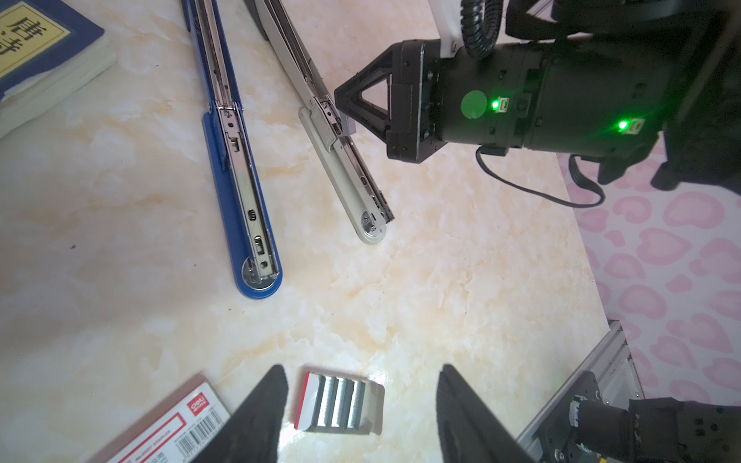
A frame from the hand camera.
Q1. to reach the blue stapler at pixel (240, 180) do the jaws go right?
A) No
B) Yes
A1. A

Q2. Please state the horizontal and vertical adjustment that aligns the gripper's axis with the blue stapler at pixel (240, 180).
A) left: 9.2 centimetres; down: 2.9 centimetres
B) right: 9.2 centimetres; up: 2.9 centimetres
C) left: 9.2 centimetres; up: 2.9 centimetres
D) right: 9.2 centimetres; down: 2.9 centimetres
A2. C

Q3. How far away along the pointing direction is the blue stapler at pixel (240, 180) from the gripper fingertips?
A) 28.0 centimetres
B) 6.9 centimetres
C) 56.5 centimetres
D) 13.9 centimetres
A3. D

